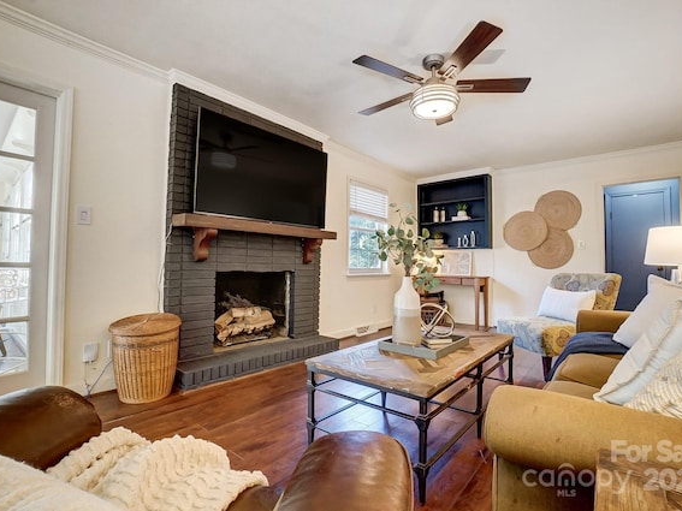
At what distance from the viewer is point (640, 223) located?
168 inches

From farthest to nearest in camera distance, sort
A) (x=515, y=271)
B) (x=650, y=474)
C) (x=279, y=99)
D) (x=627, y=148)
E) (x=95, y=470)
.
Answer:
(x=515, y=271)
(x=627, y=148)
(x=279, y=99)
(x=95, y=470)
(x=650, y=474)

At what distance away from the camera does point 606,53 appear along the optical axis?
2212mm

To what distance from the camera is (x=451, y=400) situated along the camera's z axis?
1.52m

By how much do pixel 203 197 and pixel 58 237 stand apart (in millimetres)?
934

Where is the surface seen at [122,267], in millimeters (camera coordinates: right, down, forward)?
(-1597, 88, 2497)

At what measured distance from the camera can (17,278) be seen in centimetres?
217

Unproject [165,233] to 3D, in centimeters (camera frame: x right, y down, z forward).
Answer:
(-138, -17, 268)

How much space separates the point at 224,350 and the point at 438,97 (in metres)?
2.63

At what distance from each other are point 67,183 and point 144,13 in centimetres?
118

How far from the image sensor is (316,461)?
2.09 feet

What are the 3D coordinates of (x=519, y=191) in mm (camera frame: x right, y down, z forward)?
(2555, -914, 4731)

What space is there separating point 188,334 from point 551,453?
8.51 feet

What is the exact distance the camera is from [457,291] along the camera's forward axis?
17.1 feet

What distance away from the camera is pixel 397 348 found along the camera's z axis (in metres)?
1.77

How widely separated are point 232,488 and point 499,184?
513 cm

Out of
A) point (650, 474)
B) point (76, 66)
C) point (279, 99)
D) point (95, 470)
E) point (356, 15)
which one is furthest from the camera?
point (279, 99)

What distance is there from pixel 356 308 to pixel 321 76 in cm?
283

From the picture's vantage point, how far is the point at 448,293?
17.4 feet

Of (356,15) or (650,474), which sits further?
(356,15)

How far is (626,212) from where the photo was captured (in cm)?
441

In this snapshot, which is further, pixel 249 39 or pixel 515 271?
pixel 515 271

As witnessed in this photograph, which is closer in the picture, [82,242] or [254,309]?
[82,242]
